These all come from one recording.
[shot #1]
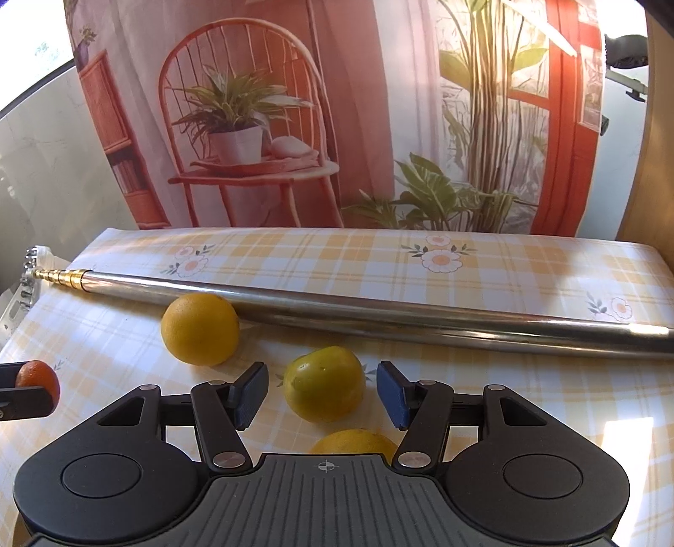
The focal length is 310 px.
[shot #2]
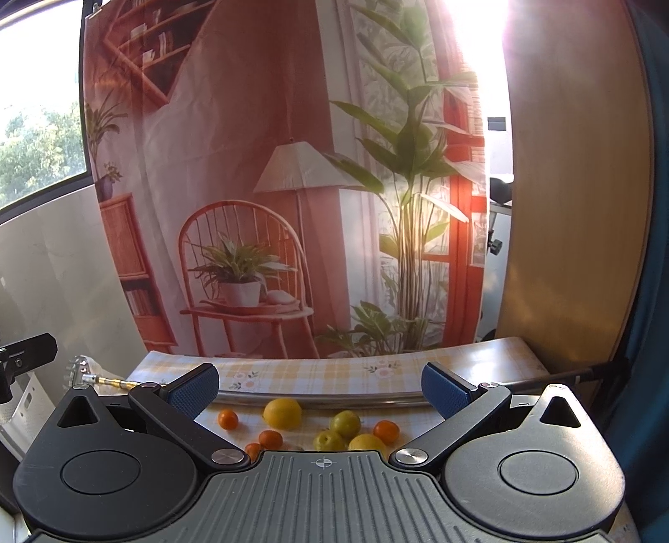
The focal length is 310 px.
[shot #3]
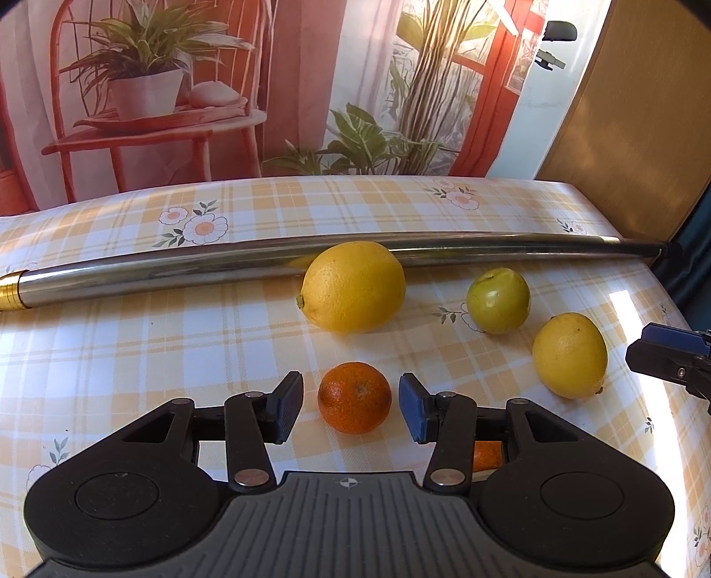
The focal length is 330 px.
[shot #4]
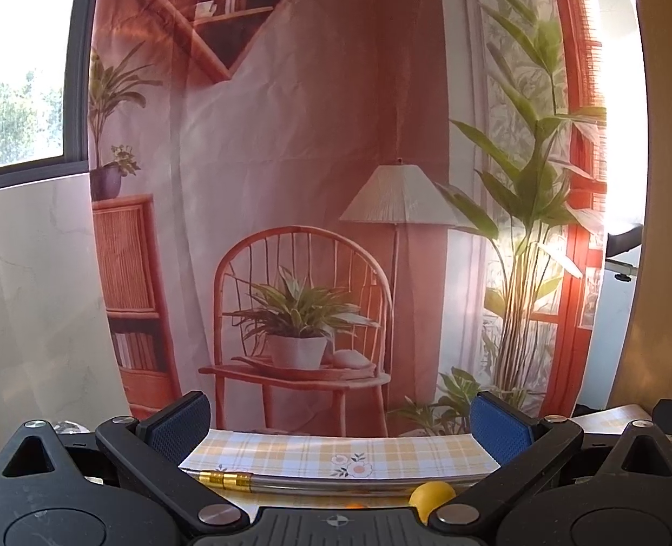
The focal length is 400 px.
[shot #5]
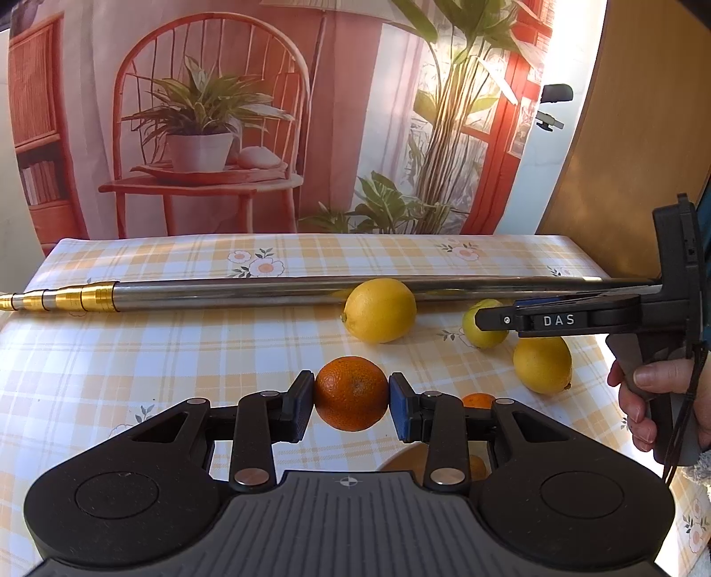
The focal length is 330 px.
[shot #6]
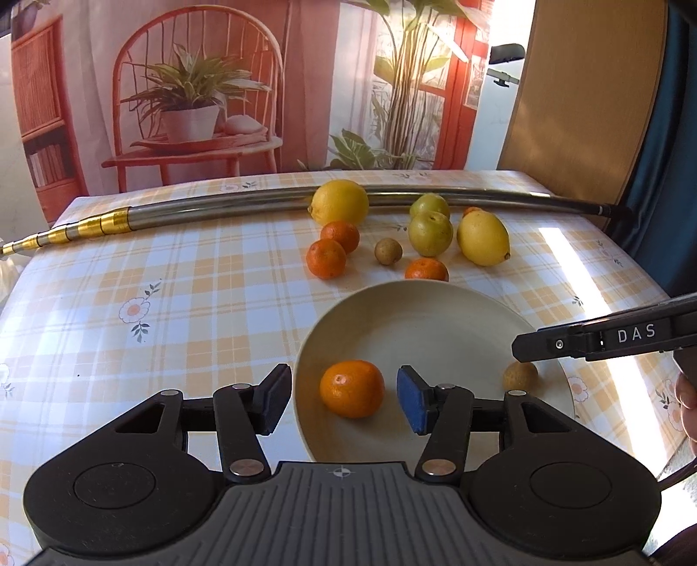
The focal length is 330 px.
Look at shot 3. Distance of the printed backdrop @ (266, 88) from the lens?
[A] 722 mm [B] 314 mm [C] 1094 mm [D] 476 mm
[D]
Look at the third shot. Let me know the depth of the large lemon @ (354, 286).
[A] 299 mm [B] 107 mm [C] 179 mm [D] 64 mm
[C]
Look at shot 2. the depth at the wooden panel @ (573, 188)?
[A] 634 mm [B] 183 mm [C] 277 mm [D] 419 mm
[D]
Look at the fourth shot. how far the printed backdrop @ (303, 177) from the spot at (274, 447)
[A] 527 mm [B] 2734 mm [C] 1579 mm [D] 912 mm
[A]
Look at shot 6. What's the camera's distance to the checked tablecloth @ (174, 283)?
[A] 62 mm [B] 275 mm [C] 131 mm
[B]
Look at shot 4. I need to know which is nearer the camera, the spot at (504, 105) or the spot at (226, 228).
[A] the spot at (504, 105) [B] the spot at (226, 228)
[A]
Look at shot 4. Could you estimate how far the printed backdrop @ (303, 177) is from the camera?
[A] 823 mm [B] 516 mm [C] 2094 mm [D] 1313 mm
[A]
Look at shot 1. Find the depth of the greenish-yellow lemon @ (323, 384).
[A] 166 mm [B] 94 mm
[A]
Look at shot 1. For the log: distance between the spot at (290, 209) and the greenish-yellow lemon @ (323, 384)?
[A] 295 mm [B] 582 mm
[B]
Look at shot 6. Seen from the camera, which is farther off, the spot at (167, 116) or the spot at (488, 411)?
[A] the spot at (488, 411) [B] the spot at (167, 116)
[B]
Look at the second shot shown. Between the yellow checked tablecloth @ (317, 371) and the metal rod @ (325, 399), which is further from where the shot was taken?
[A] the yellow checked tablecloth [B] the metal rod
[A]
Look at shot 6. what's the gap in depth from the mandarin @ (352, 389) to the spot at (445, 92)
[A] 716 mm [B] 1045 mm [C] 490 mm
[C]
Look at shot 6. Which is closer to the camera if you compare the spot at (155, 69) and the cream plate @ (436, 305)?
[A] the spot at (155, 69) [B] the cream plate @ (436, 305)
[B]
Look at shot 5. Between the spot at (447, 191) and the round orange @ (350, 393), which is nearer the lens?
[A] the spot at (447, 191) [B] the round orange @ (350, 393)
[B]
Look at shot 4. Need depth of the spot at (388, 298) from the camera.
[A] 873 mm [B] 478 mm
[A]
